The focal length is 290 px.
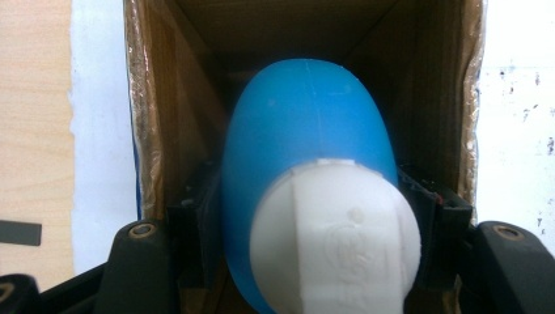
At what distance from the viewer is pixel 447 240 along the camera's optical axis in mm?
70

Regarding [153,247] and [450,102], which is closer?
[153,247]

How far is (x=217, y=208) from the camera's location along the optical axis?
0.268ft

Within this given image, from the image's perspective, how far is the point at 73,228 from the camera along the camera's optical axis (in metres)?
0.261

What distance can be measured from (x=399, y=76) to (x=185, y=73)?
0.266 feet

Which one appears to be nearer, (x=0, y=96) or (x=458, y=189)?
(x=458, y=189)

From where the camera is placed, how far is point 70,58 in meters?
0.252

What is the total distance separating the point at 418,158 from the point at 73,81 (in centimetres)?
28.4

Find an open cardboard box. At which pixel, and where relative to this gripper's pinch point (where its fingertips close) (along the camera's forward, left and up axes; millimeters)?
(151, 131), offset (-29, 47, 15)

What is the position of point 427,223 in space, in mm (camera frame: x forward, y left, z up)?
(73, -38, -17)

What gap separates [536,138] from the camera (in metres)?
0.250

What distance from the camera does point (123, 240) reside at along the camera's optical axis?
6.3cm

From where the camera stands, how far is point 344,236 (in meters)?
0.052

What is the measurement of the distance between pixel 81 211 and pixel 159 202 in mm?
241

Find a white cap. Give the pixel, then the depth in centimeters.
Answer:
(334, 236), 5.2 centimeters

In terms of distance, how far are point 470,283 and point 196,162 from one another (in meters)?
0.090

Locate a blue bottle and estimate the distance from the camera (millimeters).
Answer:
(304,131), 71 millimeters

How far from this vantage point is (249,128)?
78 millimetres

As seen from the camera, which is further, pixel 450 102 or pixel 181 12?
pixel 181 12

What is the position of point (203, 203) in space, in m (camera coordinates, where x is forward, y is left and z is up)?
(0.071, 0.019, -0.012)
